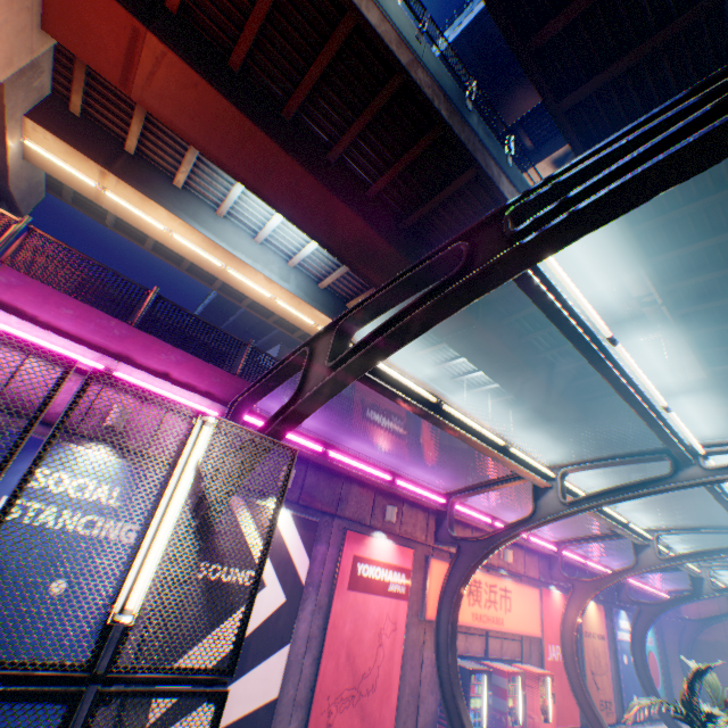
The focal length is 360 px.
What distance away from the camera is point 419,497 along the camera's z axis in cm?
1022

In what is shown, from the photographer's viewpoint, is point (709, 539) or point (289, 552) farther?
point (709, 539)

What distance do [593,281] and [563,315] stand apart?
50.8 ft

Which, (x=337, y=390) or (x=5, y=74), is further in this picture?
(x=5, y=74)

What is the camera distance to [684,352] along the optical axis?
32688mm

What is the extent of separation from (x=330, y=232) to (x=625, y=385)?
10509 mm

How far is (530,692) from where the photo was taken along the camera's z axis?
11547mm

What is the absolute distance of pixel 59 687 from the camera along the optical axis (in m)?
2.86

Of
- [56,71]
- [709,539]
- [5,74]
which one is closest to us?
[5,74]

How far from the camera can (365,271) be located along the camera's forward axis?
568 inches

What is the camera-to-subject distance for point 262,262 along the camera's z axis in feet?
52.1

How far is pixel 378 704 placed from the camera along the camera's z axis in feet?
28.8

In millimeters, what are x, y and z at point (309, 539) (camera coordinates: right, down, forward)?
(-1299, 4225, 8750)

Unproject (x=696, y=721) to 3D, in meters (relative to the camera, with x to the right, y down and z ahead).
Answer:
(6.66, 7.16, 7.29)

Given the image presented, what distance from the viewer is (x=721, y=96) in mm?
2545

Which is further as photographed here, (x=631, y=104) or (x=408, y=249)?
(x=408, y=249)

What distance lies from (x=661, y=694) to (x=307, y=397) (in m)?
28.3

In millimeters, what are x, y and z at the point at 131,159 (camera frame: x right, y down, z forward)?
(-8478, -7441, 13266)

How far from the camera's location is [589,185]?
3.00 metres

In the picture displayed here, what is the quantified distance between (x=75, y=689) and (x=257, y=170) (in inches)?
484

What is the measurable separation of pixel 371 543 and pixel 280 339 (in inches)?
1695

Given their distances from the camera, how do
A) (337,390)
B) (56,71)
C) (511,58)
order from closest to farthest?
(337,390), (56,71), (511,58)

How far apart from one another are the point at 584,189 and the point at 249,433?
4.20 m
